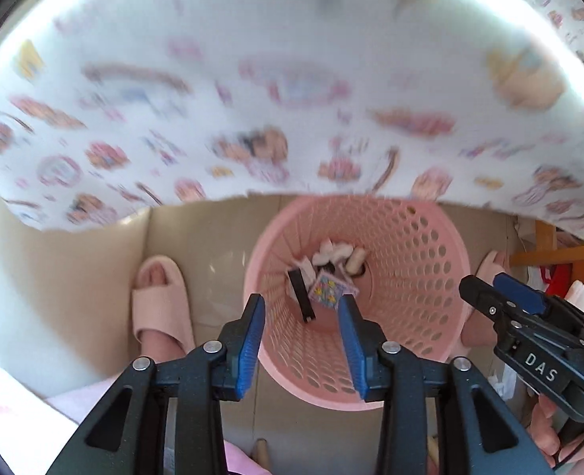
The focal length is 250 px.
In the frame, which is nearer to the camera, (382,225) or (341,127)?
(341,127)

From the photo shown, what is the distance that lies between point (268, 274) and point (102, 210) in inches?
7.05

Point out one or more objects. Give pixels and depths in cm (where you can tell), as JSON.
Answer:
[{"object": "pink perforated basket", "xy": [421, 290], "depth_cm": 29.7}, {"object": "black coffee sachet", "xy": [302, 296], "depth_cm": 41.0}, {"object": "pale thread spool", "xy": [355, 260]}, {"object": "small colourful packet", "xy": [331, 290], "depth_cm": 39.3}]

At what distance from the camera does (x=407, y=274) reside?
0.33 meters

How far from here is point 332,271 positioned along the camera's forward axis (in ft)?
1.37

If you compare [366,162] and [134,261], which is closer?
[366,162]

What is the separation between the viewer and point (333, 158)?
0.376 ft

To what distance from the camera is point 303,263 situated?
1.349 ft

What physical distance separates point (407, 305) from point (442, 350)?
11.4cm

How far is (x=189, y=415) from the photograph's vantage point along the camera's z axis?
0.05m

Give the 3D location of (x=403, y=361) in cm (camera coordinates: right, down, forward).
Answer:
(3.5, 3.9, 6.4)

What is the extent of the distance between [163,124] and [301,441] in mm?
556

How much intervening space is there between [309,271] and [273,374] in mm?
226

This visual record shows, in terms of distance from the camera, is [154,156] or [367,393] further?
[154,156]

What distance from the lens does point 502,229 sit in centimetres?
45.5

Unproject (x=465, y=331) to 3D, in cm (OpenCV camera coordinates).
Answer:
(36.7, 20.1, 39.4)

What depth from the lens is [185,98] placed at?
0.07 meters

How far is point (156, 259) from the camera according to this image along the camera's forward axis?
395 millimetres
